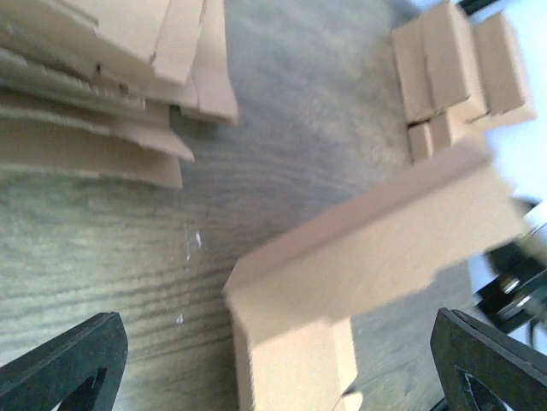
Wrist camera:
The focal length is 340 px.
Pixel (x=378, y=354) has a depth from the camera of 41.5cm.
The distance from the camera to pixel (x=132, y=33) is 24.8cm.
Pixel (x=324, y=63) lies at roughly 45.1cm from the camera.
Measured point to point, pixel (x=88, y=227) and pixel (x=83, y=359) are 16.9cm apart.
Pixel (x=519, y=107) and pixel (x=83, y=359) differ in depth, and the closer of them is pixel (x=83, y=359).
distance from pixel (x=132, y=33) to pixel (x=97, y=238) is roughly 15.3cm
